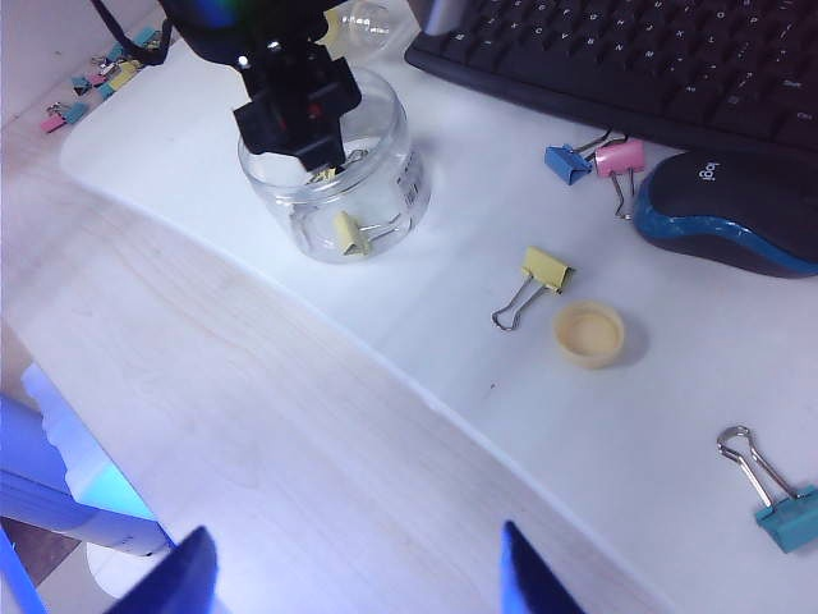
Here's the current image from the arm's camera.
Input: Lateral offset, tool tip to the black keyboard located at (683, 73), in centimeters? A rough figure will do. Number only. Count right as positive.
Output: +16
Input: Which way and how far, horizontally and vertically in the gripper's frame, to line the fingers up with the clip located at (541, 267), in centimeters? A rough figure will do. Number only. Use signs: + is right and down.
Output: (+7, +6)
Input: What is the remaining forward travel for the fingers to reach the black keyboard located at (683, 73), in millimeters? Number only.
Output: 296
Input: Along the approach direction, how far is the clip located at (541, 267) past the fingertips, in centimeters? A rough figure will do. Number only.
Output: 21
